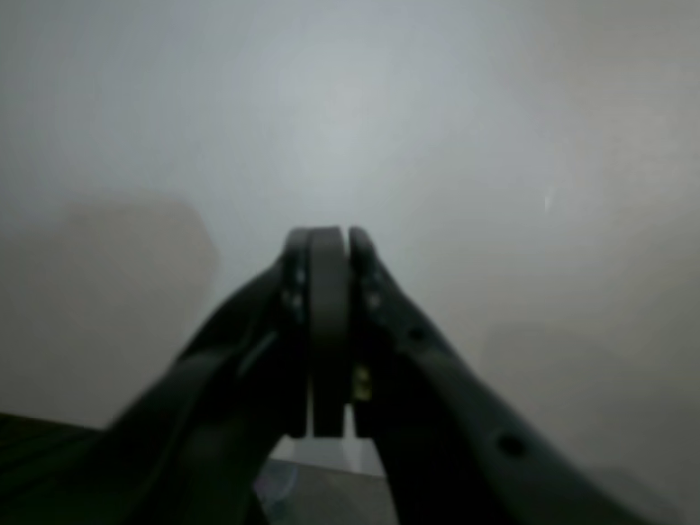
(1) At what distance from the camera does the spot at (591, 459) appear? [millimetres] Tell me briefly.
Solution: The depth of the spot at (591, 459) is 146 millimetres.
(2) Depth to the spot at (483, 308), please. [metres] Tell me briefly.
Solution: The camera is separated from the spot at (483, 308) by 0.159 metres.
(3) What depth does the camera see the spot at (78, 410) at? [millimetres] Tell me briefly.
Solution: The camera is separated from the spot at (78, 410) by 194 millimetres.
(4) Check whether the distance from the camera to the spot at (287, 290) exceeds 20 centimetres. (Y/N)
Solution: N.
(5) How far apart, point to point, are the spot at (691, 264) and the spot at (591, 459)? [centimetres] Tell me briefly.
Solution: Measured point to point, the spot at (691, 264) and the spot at (591, 459) are 6.4 centimetres apart.
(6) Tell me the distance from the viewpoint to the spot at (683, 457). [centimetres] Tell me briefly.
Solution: The camera is separated from the spot at (683, 457) by 14.1 centimetres.
